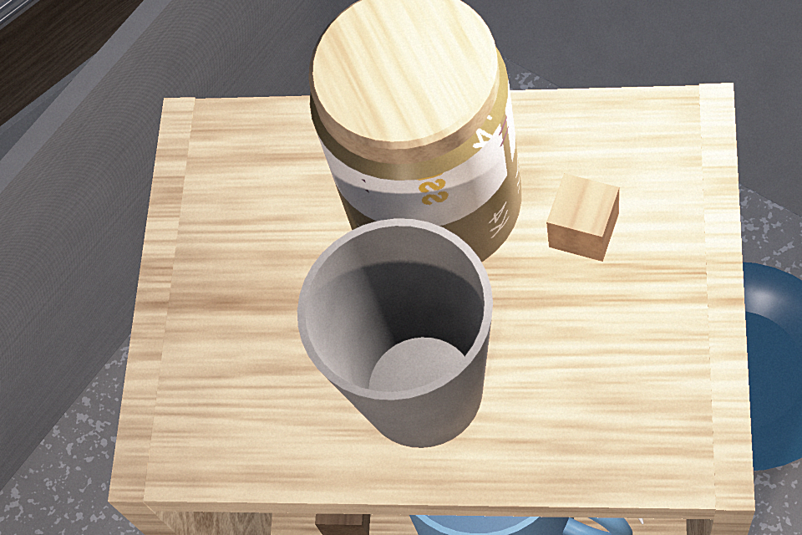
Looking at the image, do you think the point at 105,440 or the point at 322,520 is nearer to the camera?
the point at 322,520

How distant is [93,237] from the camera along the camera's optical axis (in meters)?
1.269

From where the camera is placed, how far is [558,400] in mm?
592

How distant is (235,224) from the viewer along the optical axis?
64.7 cm

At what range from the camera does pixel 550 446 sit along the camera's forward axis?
0.585 m

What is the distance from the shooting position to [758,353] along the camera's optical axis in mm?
1314

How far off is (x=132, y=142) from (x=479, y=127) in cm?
75.4

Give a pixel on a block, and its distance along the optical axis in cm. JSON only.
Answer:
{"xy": [583, 216], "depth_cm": 59.9}

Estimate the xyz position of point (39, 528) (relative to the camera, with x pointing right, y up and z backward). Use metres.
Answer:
(-0.330, -0.238, -1.337)

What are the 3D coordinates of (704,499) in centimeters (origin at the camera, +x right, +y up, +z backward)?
(11.8, -9.0, -56.8)

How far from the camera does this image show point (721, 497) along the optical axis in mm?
566

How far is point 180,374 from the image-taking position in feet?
2.033

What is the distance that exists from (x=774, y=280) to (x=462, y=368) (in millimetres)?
877

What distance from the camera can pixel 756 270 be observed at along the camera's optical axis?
1.333 metres

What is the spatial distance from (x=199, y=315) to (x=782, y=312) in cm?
81.6

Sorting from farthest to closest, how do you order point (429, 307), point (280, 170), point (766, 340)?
point (766, 340) > point (280, 170) > point (429, 307)

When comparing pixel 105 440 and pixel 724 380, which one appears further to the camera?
pixel 105 440

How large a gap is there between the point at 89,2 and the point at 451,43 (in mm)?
1931
